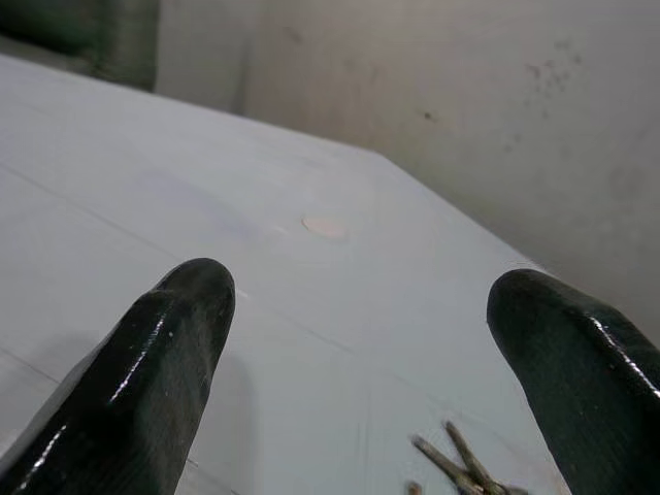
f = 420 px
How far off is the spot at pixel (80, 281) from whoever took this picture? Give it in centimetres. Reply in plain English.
In this image, the depth of the spot at pixel (80, 281) is roughly 20.3 cm.
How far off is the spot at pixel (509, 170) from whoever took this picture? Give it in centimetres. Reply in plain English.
In this image, the depth of the spot at pixel (509, 170) is roughly 84.7 cm.
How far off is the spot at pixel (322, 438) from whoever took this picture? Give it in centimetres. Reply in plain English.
In this image, the depth of the spot at pixel (322, 438) is roughly 17.6 cm.
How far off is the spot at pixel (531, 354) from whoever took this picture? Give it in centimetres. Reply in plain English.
In this image, the depth of the spot at pixel (531, 354) is roughly 8.5 cm.
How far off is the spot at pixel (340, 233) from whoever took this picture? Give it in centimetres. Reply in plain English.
In this image, the depth of the spot at pixel (340, 233) is roughly 40.4 cm.
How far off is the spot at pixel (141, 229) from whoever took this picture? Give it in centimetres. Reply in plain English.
In this image, the depth of the spot at pixel (141, 229) is roughly 26.7 cm.
